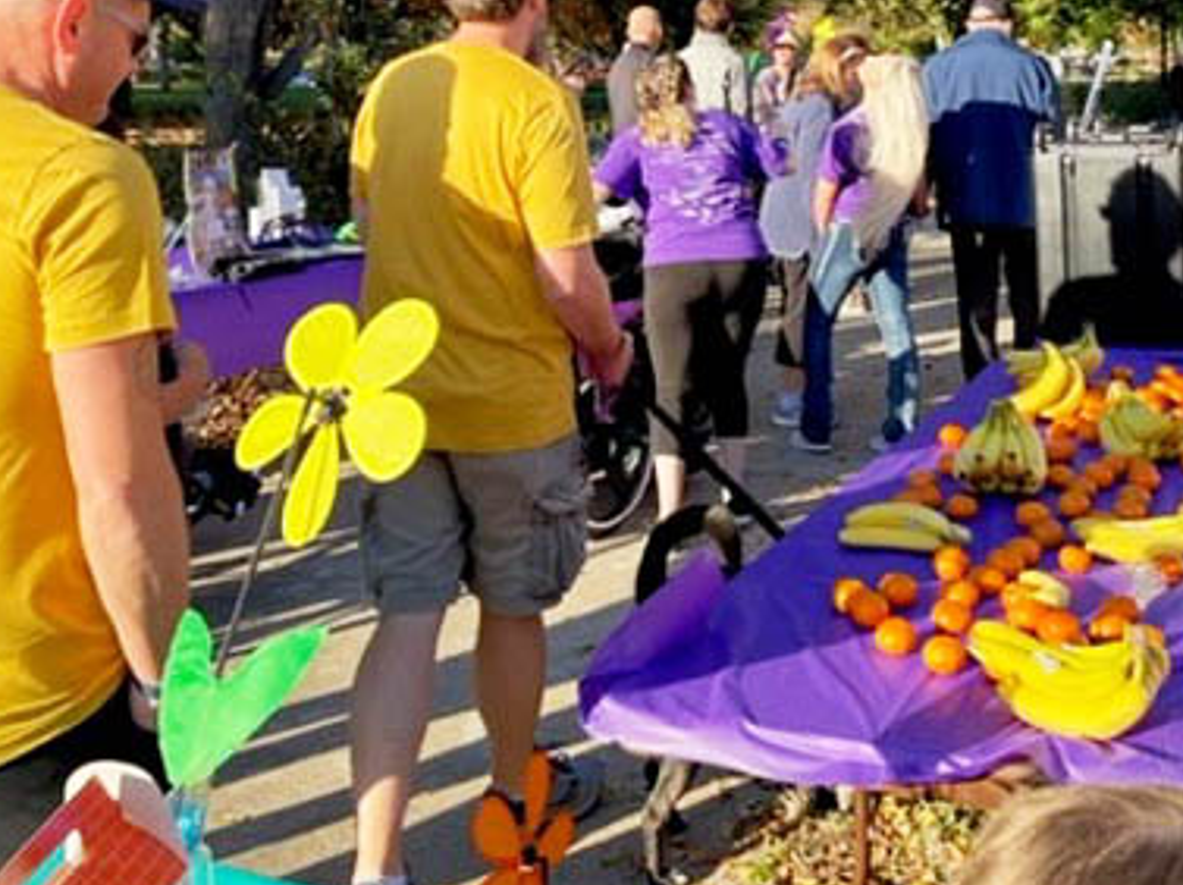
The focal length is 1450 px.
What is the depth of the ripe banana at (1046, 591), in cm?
258.8
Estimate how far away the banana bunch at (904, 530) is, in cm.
294.5
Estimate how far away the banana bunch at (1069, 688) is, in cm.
214.8
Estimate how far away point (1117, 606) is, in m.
2.51
